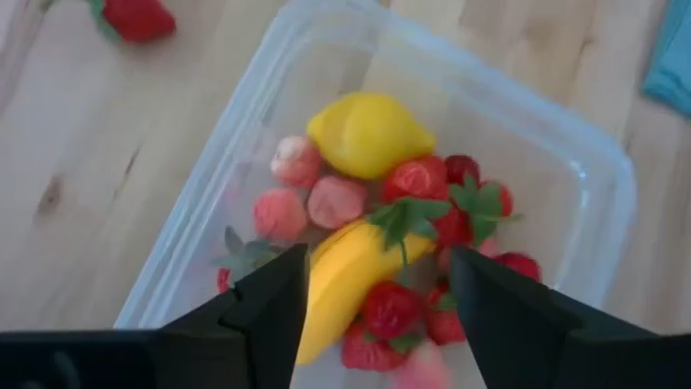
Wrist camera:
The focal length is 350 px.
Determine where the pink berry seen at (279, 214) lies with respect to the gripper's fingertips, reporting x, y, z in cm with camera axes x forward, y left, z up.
5.8, 4.3, 1.1
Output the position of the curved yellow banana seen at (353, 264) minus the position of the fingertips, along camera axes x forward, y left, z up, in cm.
5.2, 0.8, -1.1
